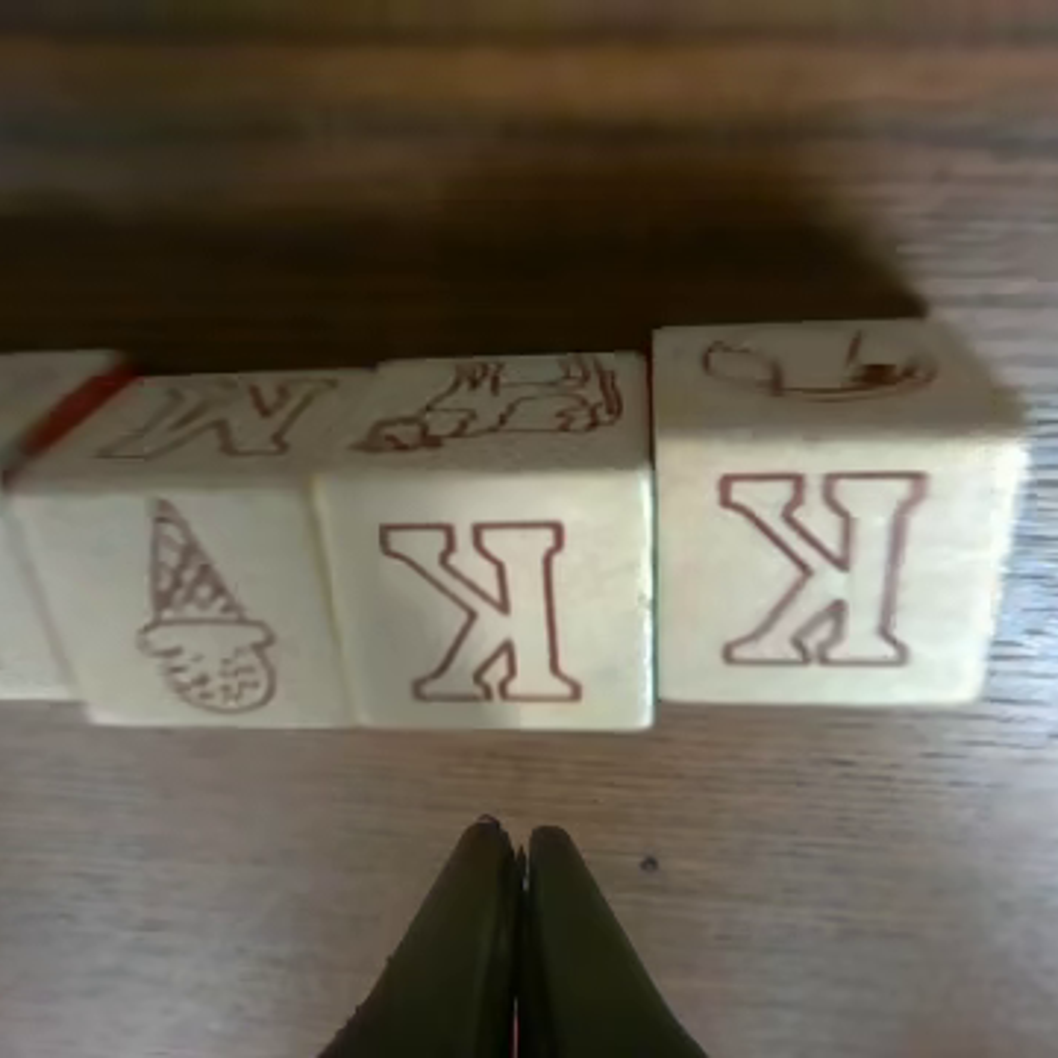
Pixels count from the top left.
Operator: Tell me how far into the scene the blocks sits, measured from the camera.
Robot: 87mm
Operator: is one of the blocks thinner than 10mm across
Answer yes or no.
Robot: No
